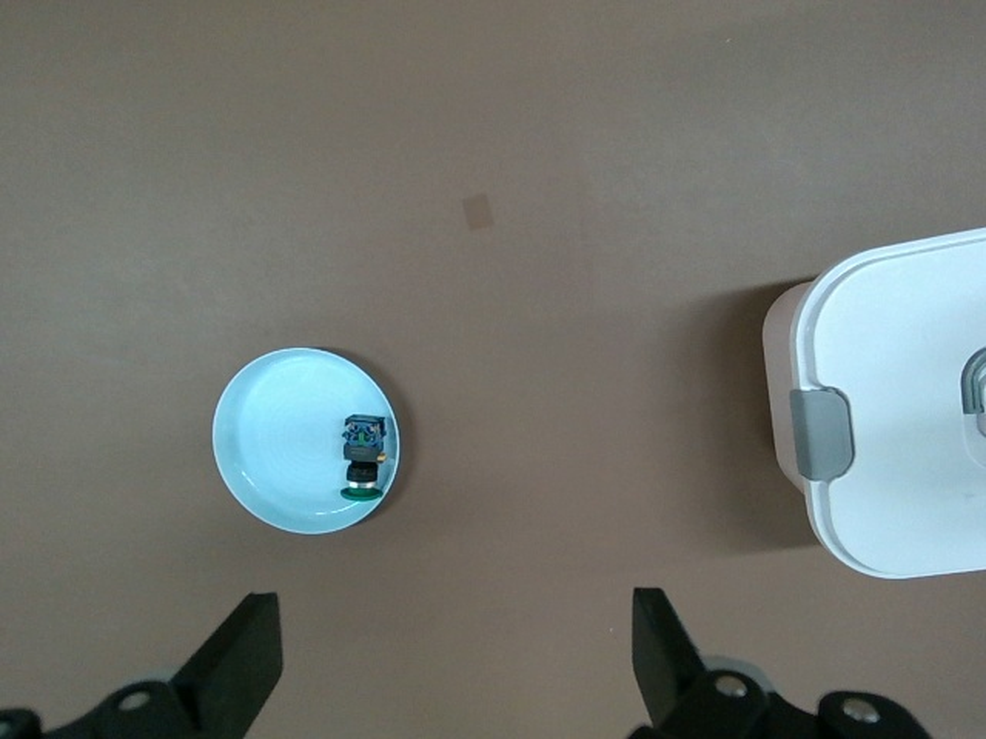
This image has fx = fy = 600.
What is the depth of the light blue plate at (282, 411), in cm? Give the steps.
True span ≈ 18.4 cm
Opposite edges: (305, 348), (305, 533)
Span in the image = 533 − 348 = 185 px
Depth = focal length × true span / span in the image = 600 × 18.4 / 185 = 59.7 cm
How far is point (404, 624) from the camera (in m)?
0.617
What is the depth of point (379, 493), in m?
0.572
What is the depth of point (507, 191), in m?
0.551
